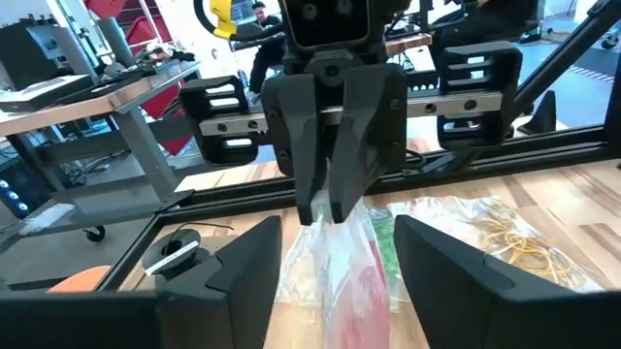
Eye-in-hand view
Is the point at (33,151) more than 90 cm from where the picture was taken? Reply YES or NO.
YES.

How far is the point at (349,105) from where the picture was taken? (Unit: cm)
It's 14.8 cm away.

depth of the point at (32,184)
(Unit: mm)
That's 2689 mm.

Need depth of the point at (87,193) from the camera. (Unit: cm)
That's 188.1 cm.

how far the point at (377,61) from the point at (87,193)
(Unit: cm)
Looks like 221.0 cm.

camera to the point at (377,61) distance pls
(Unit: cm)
Roughly 17.5 cm from the viewpoint.

